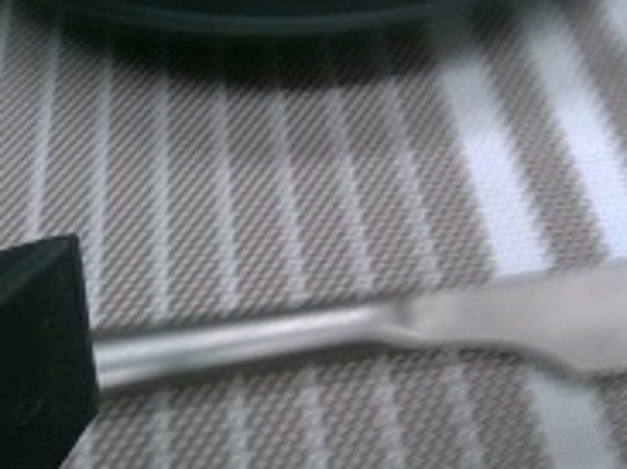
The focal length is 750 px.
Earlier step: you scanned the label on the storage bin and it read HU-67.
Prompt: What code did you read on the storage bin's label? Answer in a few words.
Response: HU-67

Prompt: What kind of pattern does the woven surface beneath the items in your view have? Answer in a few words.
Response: Stripes

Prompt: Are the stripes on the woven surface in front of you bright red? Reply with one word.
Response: White

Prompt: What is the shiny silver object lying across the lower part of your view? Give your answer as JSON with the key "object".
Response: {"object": "knife"}

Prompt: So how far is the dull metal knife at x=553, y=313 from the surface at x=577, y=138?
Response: Roughly 0.046 metres in a straight line.

